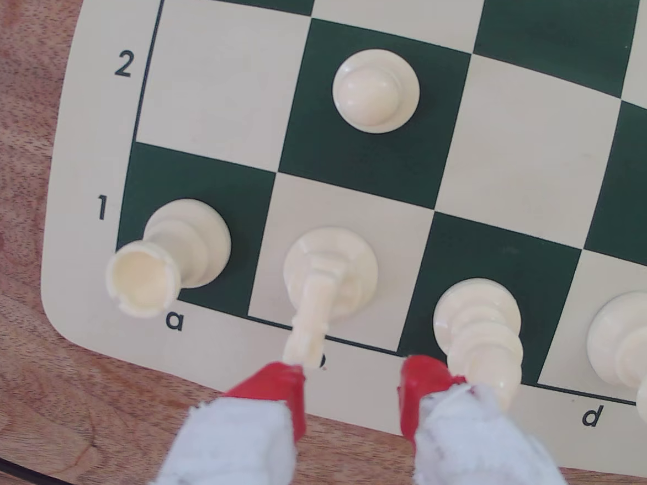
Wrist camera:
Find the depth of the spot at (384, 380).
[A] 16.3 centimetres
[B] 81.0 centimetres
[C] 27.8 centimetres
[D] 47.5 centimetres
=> A
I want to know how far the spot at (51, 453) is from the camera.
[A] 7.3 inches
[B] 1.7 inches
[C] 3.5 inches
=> A
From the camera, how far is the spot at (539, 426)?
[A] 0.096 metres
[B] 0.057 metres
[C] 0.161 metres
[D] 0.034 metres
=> C
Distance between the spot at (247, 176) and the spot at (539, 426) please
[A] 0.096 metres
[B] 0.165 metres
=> A
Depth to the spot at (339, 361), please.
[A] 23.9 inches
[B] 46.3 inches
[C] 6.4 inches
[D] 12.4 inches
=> C
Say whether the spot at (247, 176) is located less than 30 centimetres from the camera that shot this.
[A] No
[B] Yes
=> B
